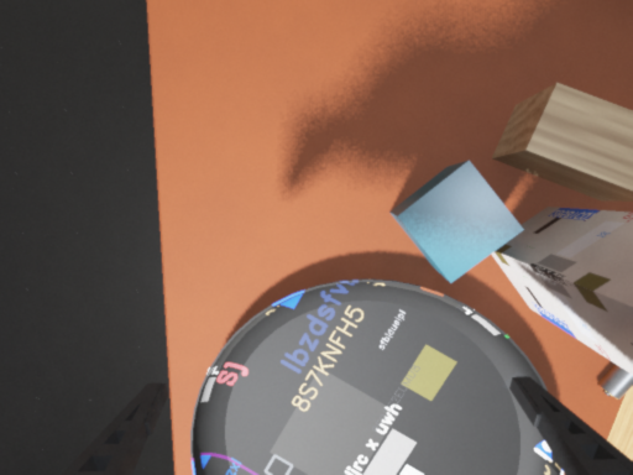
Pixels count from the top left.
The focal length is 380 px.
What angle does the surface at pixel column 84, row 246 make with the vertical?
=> about 90 deg
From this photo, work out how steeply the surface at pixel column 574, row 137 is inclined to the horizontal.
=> about 0 deg
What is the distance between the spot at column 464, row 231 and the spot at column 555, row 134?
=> about 5.0 centimetres
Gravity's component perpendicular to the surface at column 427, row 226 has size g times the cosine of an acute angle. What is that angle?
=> about 0 deg
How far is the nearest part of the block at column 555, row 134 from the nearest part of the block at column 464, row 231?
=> about 1.8 centimetres
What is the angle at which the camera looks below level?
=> about 82 deg
